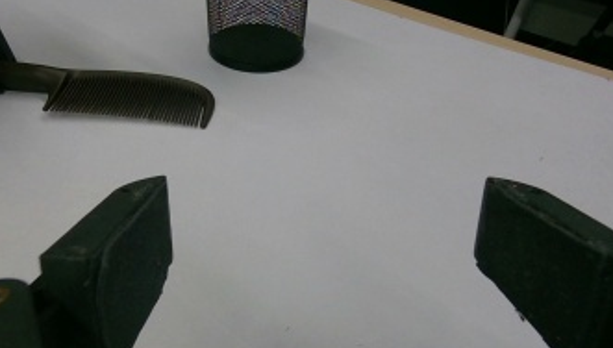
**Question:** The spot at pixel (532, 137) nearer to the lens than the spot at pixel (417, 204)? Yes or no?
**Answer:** No

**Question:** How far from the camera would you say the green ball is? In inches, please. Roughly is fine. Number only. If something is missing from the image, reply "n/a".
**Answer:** n/a

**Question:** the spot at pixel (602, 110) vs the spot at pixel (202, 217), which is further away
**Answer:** spot at pixel (602, 110)

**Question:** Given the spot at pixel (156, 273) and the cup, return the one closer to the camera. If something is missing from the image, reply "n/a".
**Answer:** spot at pixel (156, 273)

